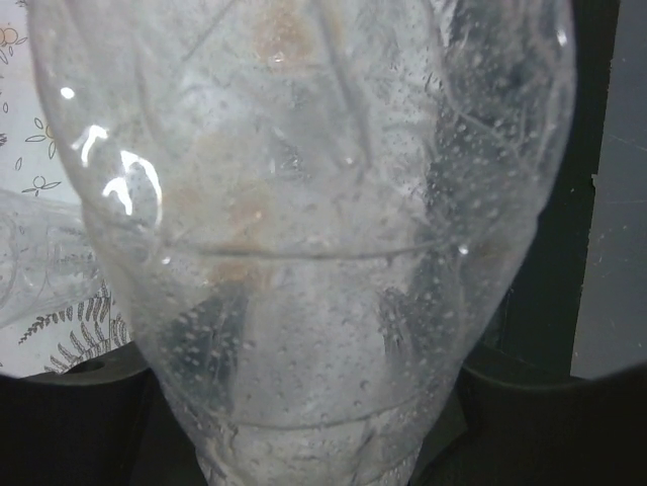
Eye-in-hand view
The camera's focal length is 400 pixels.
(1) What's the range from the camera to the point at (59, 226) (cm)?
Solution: 23.0
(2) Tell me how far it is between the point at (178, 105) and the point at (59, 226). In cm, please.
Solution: 10.2
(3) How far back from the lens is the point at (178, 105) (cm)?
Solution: 25.0
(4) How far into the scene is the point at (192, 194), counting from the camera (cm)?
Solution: 24.4
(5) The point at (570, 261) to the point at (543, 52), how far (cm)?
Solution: 15.1
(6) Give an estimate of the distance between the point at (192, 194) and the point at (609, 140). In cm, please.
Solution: 29.3
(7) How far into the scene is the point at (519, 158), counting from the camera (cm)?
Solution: 27.9
